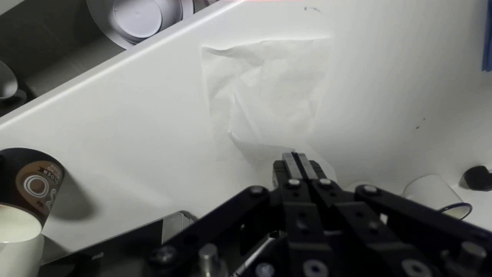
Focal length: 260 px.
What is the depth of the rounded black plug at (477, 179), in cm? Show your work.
True span ≈ 5.0 cm
Opposite edges: (477, 166), (477, 190)
Apparent span = 190 - 166 = 24 px
Depth = focal length * true span / apparent span = 260 * 5.0 / 24 = 54.2 cm
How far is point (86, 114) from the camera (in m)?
0.333
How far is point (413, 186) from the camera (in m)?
0.559
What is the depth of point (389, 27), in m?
0.315
